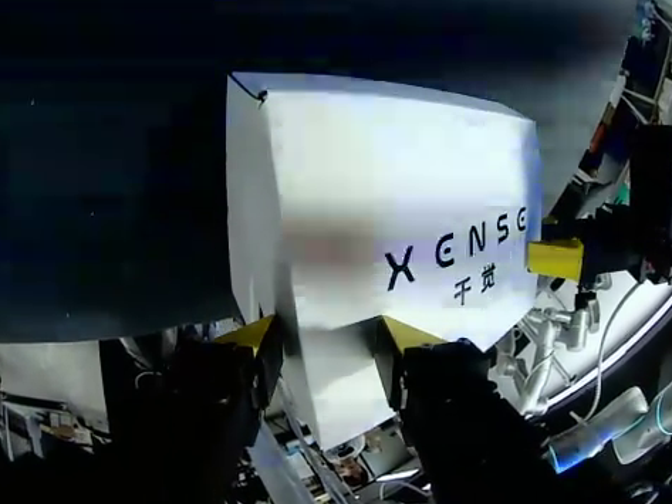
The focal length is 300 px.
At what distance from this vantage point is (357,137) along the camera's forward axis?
9.1 centimetres

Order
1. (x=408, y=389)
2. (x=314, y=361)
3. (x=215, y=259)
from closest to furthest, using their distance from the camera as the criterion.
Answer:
(x=408, y=389)
(x=314, y=361)
(x=215, y=259)

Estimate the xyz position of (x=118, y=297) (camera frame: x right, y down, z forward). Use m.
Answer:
(-0.140, 0.035, 0.157)

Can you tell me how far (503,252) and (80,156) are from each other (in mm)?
222

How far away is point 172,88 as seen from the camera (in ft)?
0.31

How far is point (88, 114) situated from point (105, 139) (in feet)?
0.05

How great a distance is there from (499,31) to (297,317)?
216 mm

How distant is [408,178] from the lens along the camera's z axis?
0.345ft

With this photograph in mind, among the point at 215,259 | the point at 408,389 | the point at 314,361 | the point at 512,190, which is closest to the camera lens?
the point at 408,389

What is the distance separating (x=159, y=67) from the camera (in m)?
0.09

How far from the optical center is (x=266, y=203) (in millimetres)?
91

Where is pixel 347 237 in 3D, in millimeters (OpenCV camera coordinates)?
(4, -5, 97)

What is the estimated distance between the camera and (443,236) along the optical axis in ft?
0.40

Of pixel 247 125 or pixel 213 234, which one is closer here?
pixel 247 125

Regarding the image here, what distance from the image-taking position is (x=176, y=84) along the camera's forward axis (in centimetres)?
9.4

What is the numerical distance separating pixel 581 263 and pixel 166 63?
231 millimetres

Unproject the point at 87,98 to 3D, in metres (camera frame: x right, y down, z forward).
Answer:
(-0.099, -0.056, 0.076)

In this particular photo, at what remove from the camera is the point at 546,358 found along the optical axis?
1.06m

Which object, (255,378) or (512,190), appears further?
(512,190)

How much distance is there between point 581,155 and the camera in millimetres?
433

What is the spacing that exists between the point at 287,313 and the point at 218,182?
7.9 cm

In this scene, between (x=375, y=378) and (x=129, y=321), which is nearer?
(x=375, y=378)
